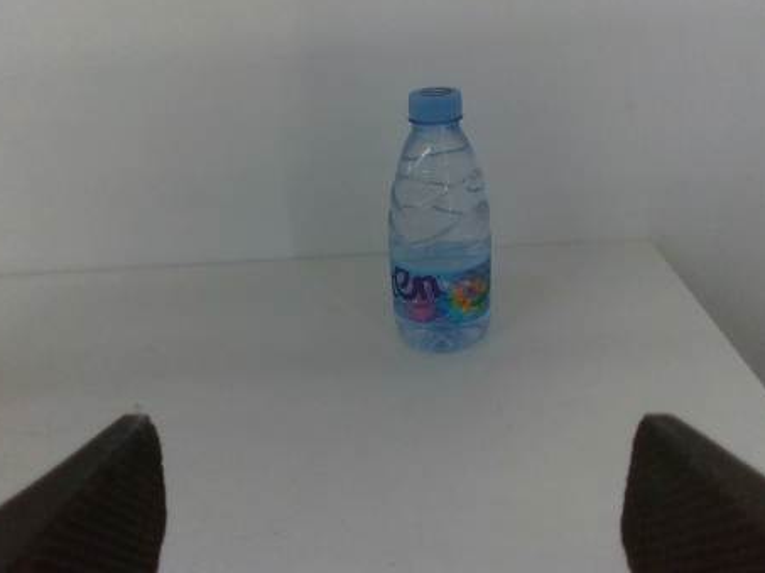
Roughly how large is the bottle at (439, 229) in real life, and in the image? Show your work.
Physical span ≈ 16.7 cm
Endpoints: (439, 87), (439, 352)
Span in pixels = 352 − 87 = 265 px
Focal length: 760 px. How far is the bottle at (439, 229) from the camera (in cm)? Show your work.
Depth = focal length × physical span / span in pixels = 760 × 16.7 / 265 = 47.9 cm
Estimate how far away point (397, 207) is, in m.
0.47
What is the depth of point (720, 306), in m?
0.67
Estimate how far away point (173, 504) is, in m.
0.40
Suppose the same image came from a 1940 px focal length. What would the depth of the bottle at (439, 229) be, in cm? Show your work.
Depth = focal length × physical span / span in pixels = 1940 × 16.7 / 265 = 122.3 cm
